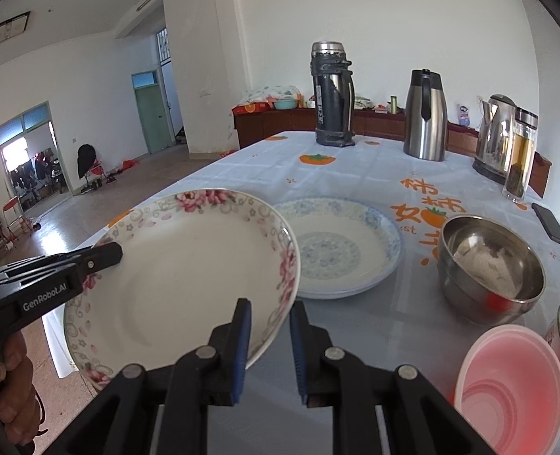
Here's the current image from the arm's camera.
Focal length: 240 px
**Q: distance between pixel (190, 250) and pixel (172, 132), in millimetres?**
6786 millimetres

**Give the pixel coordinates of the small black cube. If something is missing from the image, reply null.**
null

**How much farther off is pixel (209, 51) than the blue plate located at (339, 248), in millimetres? If something is missing from the image, reply null.**
2521 millimetres

